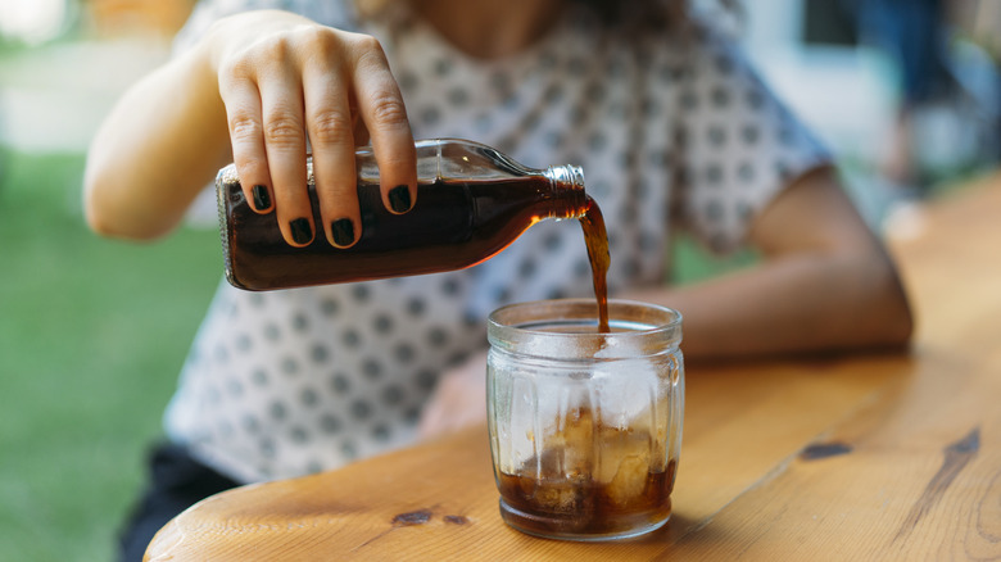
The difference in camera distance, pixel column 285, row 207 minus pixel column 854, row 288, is -349 mm.
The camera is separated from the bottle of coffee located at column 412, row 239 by 655 mm.
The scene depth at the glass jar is 648 mm.
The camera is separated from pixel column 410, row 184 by 635 mm.
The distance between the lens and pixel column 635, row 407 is 656 mm.
